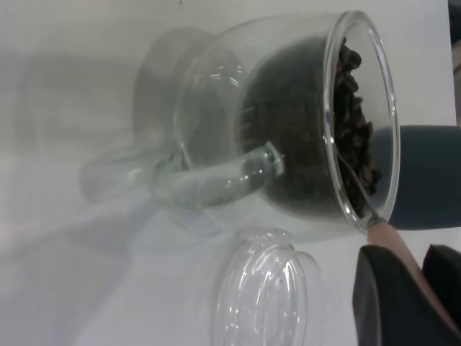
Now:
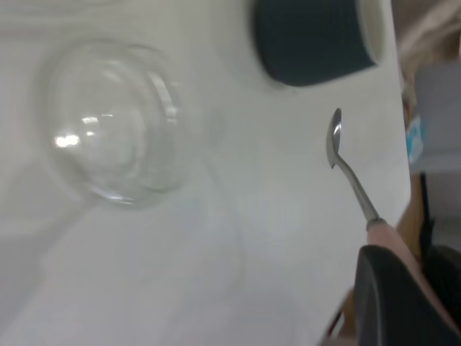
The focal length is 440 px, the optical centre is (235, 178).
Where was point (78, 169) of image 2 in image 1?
out of view
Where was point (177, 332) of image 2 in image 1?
out of view
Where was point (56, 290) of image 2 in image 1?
out of view
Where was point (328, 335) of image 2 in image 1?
out of view
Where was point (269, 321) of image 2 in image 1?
out of view
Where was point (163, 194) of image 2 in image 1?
out of view
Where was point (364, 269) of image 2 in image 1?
on the gripper
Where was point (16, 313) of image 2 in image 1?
out of view
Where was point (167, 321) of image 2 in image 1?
out of view
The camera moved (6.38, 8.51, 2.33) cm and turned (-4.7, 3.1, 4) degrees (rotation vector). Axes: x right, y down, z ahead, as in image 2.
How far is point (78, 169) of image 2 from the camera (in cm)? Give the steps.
In image 1: out of view, so can't triangulate
Estimated depth ≈ 21.3 cm
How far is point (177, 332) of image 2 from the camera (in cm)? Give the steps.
In image 1: out of view, so can't triangulate
Estimated depth ≈ 26.6 cm
